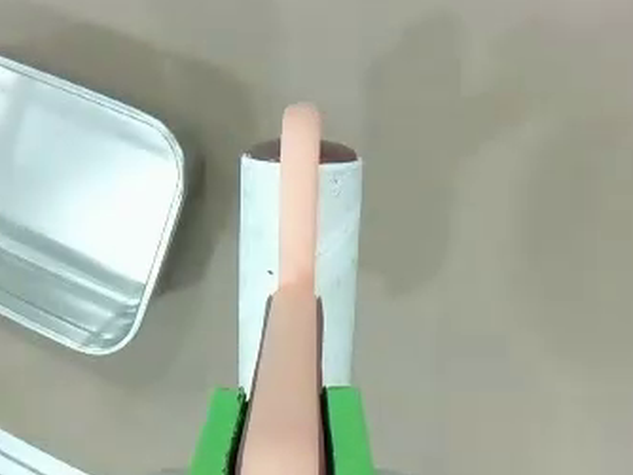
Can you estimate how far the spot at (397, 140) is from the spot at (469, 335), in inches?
Approximately 4.4 in.
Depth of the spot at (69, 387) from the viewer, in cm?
Approximately 40.4 cm.
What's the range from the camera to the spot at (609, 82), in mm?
Approximately 324 mm.
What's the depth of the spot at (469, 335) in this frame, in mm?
Approximately 363 mm.
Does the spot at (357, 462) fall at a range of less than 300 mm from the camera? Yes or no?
Yes.
